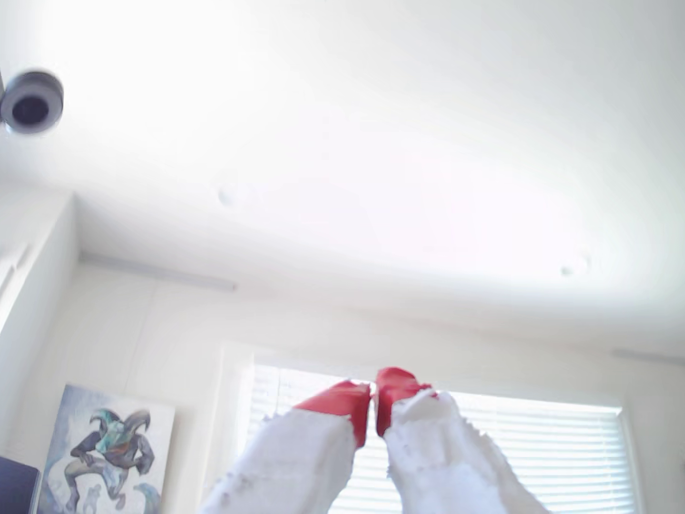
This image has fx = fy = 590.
distance camera to the surface at column 582, row 158 - 895 millimetres
the surface at column 649, row 27 depth - 718 millimetres
direct distance the surface at column 649, row 27–the surface at column 438, row 357 - 769 millimetres
the surface at column 438, row 357 range from camera - 1155 millimetres
the surface at column 577, row 269 ↔ the surface at column 328, row 328 distance - 509 millimetres
